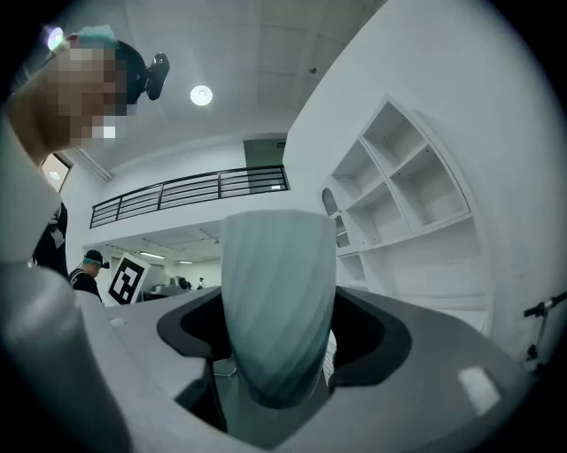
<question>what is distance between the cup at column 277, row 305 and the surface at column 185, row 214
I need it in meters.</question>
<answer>2.89</answer>
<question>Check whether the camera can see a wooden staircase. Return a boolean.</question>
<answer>false</answer>
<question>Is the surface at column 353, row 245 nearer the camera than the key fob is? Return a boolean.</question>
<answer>key fob not visible</answer>
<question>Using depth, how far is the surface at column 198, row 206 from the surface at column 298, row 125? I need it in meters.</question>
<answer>2.31</answer>
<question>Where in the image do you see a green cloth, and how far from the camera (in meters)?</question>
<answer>not found</answer>
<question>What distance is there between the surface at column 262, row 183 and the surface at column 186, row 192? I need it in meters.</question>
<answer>1.72</answer>
